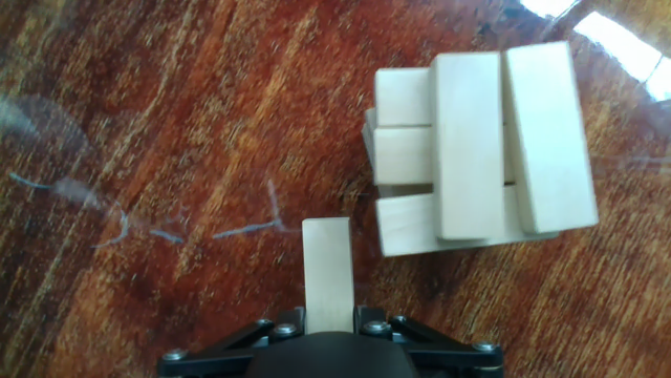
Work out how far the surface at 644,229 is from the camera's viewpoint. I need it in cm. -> About 29.3 centimeters from the camera.
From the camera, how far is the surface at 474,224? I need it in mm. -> Close to 190 millimeters.
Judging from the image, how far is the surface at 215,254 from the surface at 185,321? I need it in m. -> I get 0.044 meters.
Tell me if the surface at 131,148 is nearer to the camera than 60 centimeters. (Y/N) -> Y.
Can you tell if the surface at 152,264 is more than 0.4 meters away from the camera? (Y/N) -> N.
